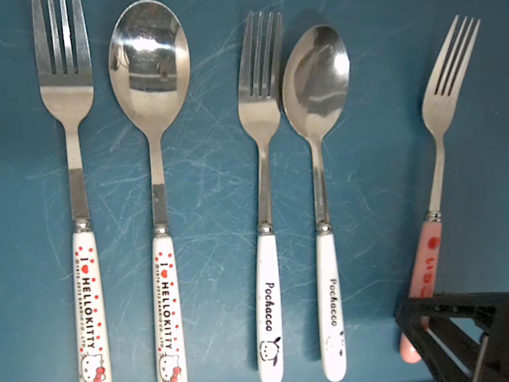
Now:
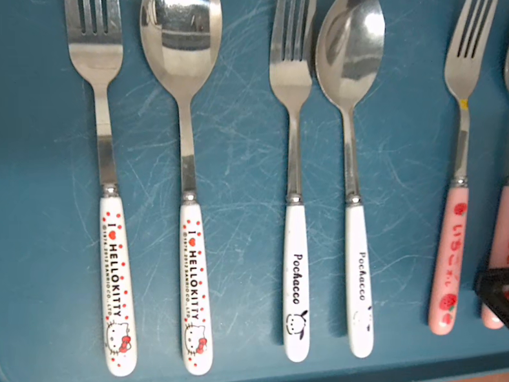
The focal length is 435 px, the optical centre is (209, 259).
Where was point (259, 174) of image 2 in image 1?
[231, 205]
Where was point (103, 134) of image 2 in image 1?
[75, 169]
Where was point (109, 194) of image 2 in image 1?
[81, 229]
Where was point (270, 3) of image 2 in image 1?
[237, 41]
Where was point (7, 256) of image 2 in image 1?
out of view
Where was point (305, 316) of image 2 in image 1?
[278, 342]
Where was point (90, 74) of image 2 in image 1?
[61, 114]
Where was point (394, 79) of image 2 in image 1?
[360, 111]
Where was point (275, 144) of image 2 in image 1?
[245, 176]
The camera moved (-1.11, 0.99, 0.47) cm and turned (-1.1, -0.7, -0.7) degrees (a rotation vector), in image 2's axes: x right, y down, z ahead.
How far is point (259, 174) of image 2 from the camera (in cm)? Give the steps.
Same point in image 1: (231, 205)
Lens distortion: small, but non-square pixels can throw off triangulation
Depth ≈ 22.3 cm
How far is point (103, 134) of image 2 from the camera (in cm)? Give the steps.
Same point in image 1: (75, 169)
Lens distortion: small, but non-square pixels can throw off triangulation
Depth ≈ 19.5 cm
